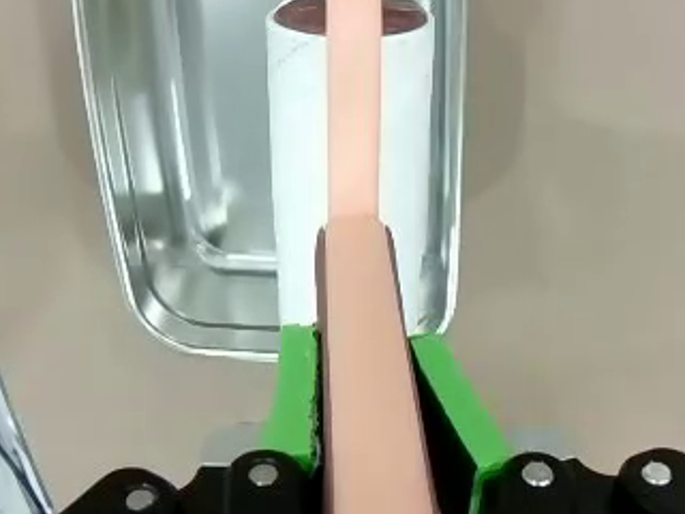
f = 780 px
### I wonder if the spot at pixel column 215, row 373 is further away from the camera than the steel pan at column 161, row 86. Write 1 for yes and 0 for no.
1

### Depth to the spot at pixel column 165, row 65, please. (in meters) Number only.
0.293

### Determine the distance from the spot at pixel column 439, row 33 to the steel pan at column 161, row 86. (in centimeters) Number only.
11.5

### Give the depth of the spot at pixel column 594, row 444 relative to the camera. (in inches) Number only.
14.9

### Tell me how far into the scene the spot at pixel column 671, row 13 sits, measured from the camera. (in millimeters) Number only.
267

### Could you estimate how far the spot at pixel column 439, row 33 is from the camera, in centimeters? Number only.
24.2

